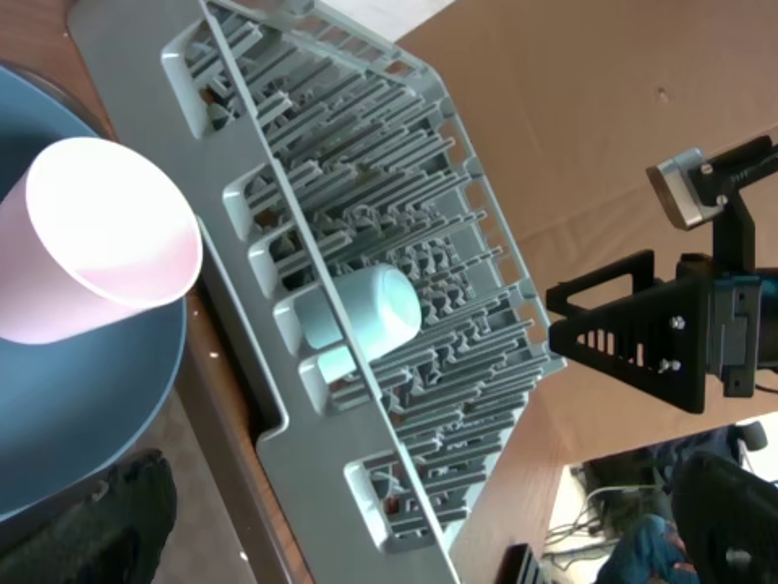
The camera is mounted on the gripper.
How long would the pinkish-white cup be if I held it up to a ruler, in inches? Format: JSON
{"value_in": 3.8}
From the camera, how far is the pinkish-white cup, in inches? Format: JSON
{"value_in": 9.1}
